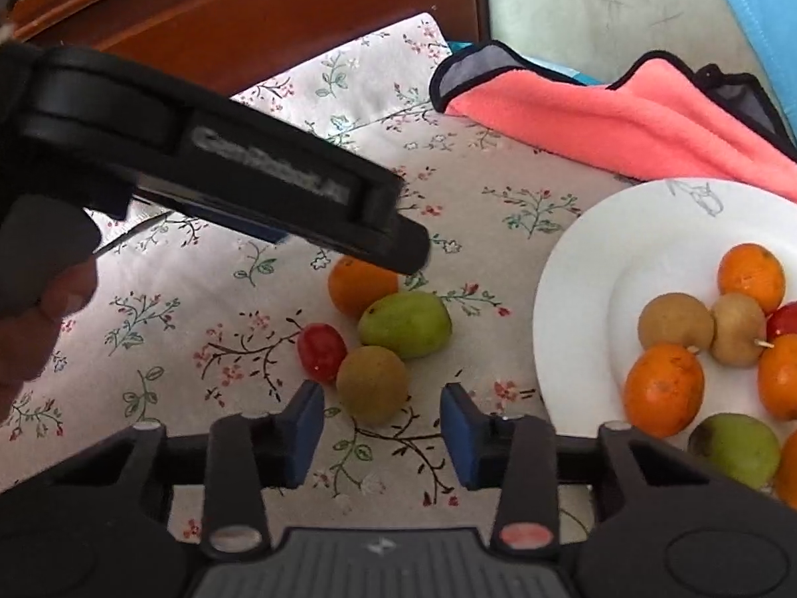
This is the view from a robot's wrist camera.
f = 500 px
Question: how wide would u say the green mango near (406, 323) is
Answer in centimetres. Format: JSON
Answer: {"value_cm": 3.6}

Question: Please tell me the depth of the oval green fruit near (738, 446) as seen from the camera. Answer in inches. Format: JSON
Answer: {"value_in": 4.7}

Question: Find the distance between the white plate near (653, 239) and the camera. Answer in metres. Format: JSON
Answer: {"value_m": 0.209}

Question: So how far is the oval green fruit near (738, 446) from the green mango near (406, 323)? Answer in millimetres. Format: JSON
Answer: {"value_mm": 128}

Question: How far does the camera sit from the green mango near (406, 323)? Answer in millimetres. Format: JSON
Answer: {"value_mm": 186}

